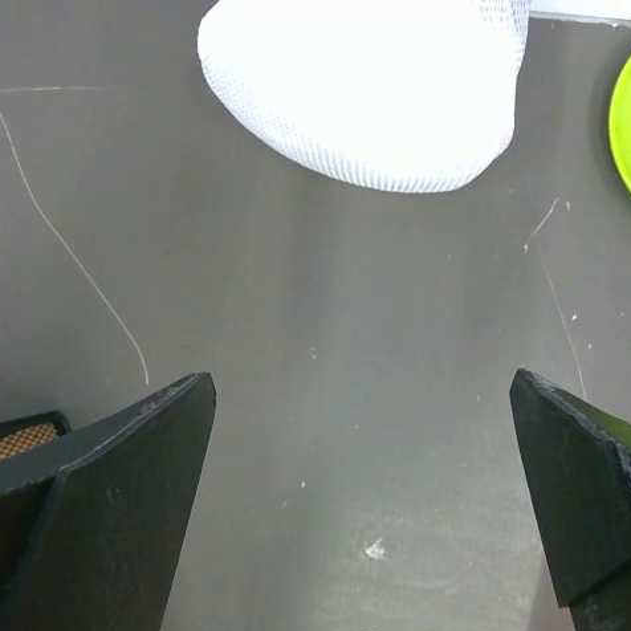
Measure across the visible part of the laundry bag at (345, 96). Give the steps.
Actual size ≈ 14.8 cm
Endpoints: (218, 96), (515, 96)
Size in the image = 515 - 218 = 297 px
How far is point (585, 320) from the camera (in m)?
0.330
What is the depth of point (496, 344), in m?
0.334
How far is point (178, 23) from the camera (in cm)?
35.7
